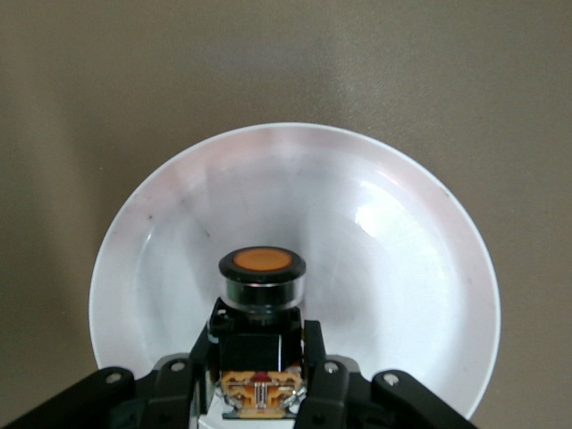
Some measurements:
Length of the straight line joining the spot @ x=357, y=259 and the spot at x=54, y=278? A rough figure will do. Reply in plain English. Best guess: 15 centimeters.
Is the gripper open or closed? The gripper is closed around an object.
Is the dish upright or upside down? Upright, facing up
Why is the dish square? It isn't; it's round.
